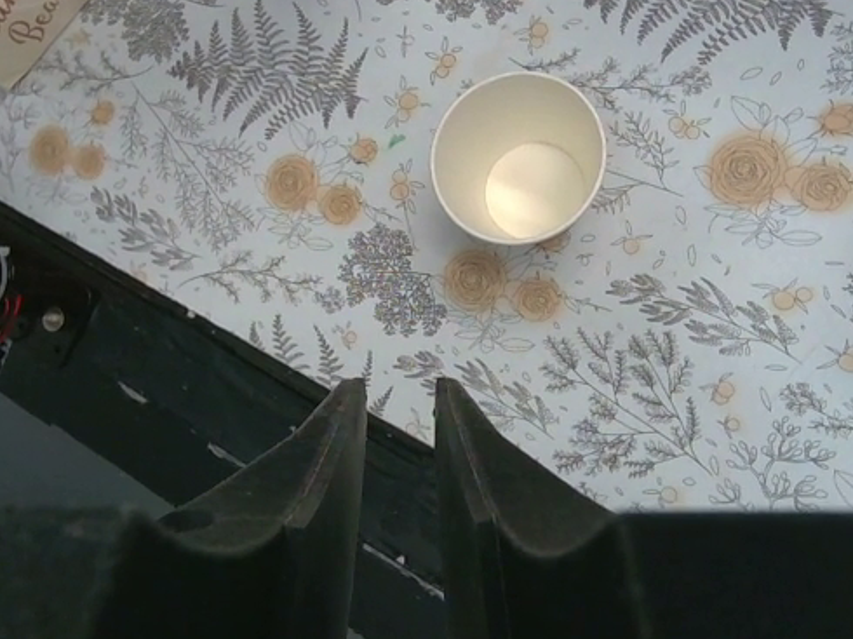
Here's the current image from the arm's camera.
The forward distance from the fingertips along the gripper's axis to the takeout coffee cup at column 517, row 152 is 10.7 in.
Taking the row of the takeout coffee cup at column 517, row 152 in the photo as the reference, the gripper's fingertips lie below it.
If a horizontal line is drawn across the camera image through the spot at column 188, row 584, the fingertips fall above it.
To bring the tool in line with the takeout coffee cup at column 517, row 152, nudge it right.
